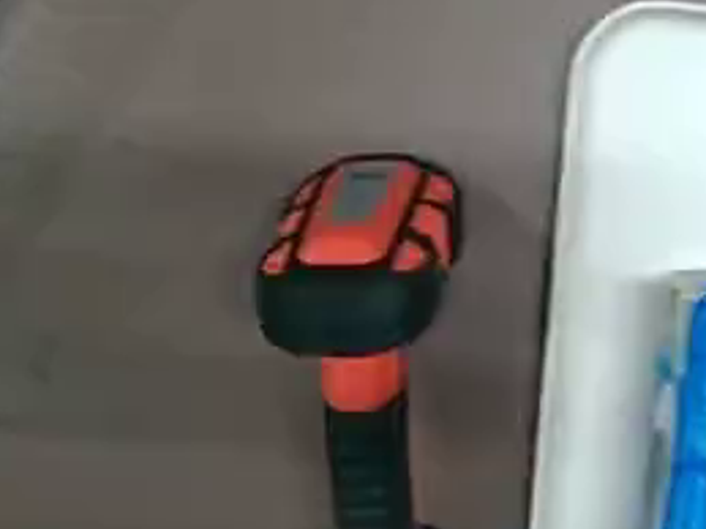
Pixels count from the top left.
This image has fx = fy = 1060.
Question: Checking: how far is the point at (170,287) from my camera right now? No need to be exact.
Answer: Approximately 0.49 metres.

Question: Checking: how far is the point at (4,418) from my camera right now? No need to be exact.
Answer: Approximately 0.52 metres.

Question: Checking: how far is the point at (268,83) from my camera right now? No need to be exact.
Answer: Approximately 0.47 metres.

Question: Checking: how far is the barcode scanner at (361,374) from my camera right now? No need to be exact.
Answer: Approximately 0.40 metres.

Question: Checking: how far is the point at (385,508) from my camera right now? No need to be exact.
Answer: Approximately 0.41 metres.

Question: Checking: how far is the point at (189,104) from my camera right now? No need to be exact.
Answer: Approximately 0.48 metres.

